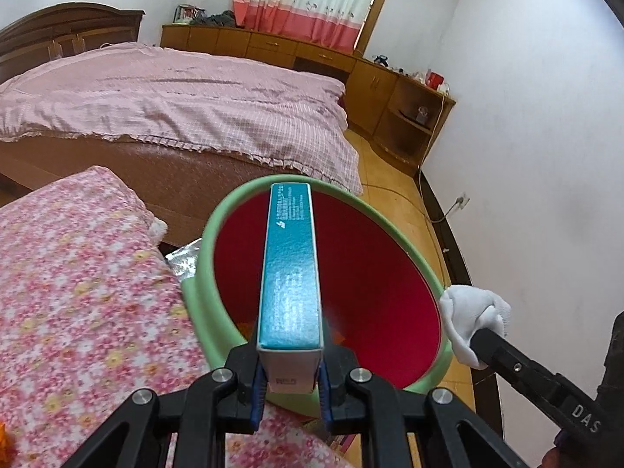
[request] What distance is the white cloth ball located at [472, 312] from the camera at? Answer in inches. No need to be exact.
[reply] Approx. 6 in.
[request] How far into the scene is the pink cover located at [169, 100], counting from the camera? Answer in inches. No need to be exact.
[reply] Approx. 25 in.
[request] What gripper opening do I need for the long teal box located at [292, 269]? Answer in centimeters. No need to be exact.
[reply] Approx. 2 cm.
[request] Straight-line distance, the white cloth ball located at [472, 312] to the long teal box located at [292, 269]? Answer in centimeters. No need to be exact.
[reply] Approx. 13 cm.
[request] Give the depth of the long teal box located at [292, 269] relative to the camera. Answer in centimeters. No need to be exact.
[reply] Approx. 9 cm.
